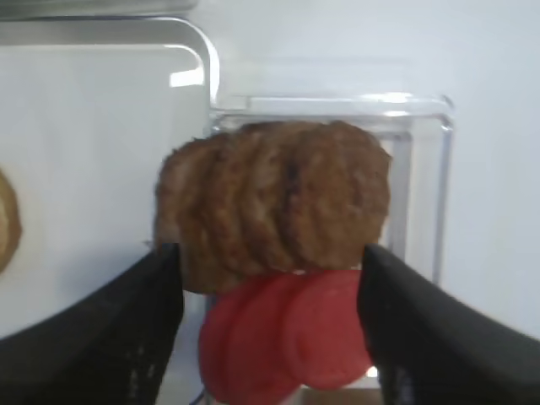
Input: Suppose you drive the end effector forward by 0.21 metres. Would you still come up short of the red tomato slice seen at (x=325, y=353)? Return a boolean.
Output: False
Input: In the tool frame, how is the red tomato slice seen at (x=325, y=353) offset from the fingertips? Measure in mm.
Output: You'd move 33 millimetres to the right, 115 millimetres down and 90 millimetres forward.
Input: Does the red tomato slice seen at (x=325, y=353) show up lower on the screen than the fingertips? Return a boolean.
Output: True.
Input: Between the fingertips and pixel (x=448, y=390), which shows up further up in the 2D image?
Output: The fingertips are further up in the 2D image.
